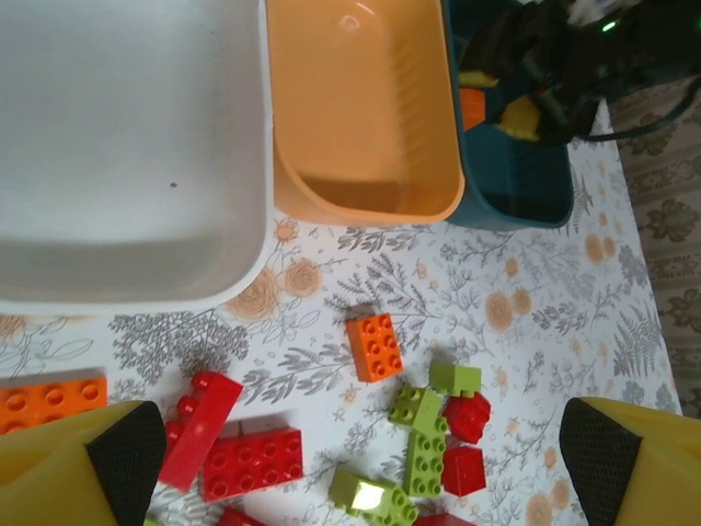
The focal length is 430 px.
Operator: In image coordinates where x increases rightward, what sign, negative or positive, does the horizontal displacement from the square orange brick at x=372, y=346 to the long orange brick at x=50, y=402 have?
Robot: negative
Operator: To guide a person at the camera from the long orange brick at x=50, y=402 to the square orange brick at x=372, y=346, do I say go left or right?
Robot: right
